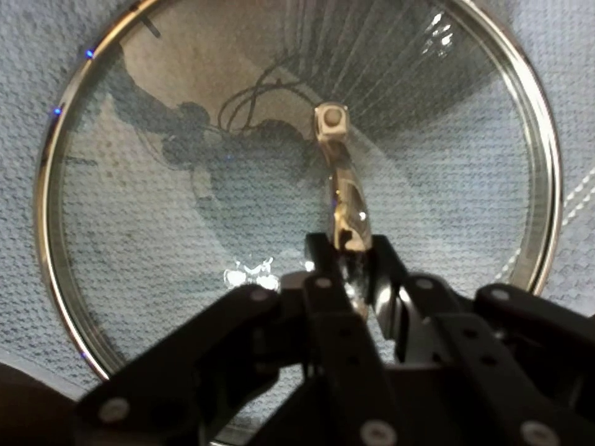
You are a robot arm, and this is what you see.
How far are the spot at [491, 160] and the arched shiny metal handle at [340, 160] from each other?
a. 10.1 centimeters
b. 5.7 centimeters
a. 10.1 centimeters

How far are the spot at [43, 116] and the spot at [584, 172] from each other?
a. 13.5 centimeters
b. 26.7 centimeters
b. 26.7 centimeters

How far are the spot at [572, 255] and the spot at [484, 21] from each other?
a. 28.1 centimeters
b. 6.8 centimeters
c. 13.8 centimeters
c. 13.8 centimeters

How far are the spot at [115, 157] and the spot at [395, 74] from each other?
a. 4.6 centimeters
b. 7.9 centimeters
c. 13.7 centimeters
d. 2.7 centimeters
c. 13.7 centimeters

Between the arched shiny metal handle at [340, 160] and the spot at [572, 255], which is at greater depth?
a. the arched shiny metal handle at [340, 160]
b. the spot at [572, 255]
b. the spot at [572, 255]

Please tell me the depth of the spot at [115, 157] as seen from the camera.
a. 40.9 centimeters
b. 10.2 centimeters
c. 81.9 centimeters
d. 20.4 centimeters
d. 20.4 centimeters

